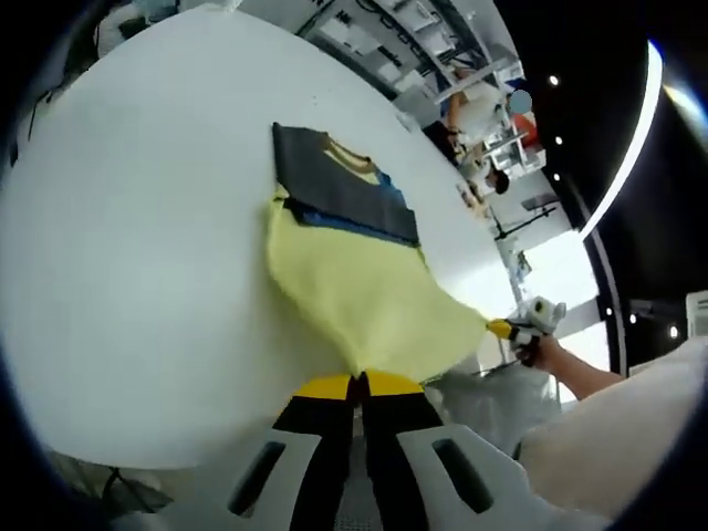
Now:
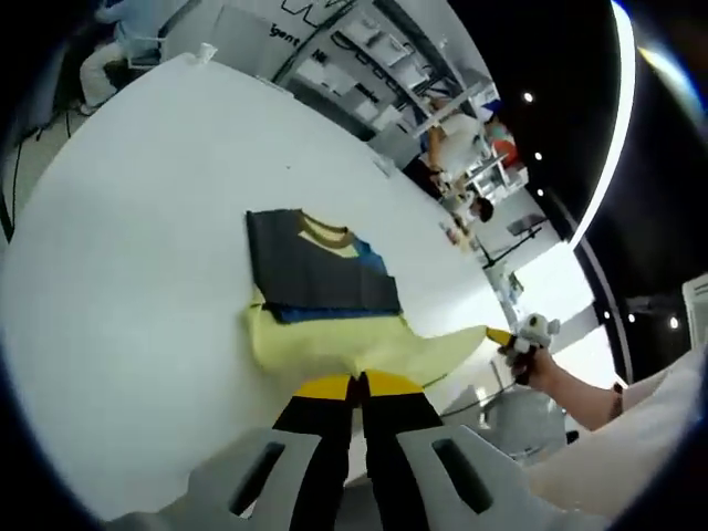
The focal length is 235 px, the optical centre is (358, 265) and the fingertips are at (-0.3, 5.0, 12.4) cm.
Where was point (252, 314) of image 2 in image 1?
[274, 209]
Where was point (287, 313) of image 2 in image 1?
[308, 215]
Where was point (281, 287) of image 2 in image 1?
[305, 190]
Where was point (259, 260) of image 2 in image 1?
[283, 163]
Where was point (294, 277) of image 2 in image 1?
[318, 185]
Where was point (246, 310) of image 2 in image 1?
[267, 204]
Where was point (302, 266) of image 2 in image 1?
[326, 177]
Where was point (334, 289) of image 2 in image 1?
[356, 205]
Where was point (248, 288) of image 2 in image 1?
[270, 186]
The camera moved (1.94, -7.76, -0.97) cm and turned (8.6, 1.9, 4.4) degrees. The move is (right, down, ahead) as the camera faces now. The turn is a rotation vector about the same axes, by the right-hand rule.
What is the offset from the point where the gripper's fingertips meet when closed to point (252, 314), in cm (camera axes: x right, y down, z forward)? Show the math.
In image 1: (274, 209)
Lens distortion: too large to triangulate
Depth ≈ 25.9 cm
Right of the camera ≈ -12.7 cm
Down from the camera ≈ 5.9 cm
From the fingertips = (right, down, depth) - fingertips = (-12.7, 5.9, 25.9) - (-0.3, 5.0, 12.4) = (-12.4, 0.9, 13.5) cm
If I closed now, would that point be between the fingertips? no
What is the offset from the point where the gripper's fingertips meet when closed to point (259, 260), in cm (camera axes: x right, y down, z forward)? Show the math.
In image 1: (283, 163)
Lens distortion: too large to triangulate
Depth ≈ 30.4 cm
Right of the camera ≈ -13.6 cm
Down from the camera ≈ -0.7 cm
From the fingertips = (right, down, depth) - fingertips = (-13.6, -0.7, 30.4) - (-0.3, 5.0, 12.4) = (-13.3, -5.7, 18.0) cm
If I closed now, would that point be between the fingertips? no
